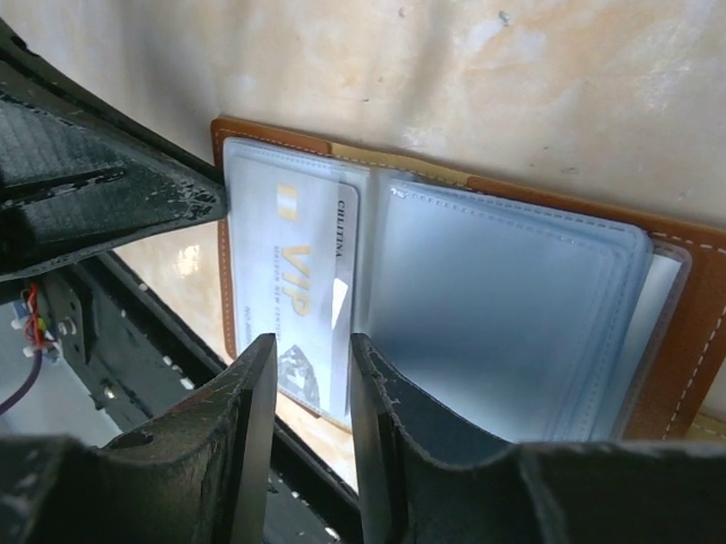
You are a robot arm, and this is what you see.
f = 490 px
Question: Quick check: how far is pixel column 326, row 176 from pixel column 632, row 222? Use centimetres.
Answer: ~7.9 centimetres

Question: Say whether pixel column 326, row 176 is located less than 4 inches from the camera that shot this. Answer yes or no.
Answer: no

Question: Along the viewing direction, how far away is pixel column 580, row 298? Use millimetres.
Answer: ~108 millimetres

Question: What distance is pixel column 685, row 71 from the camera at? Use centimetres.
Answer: ~9.3 centimetres

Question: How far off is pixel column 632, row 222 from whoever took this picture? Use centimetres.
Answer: ~10.5 centimetres

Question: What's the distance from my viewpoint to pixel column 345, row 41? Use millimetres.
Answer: ~132 millimetres

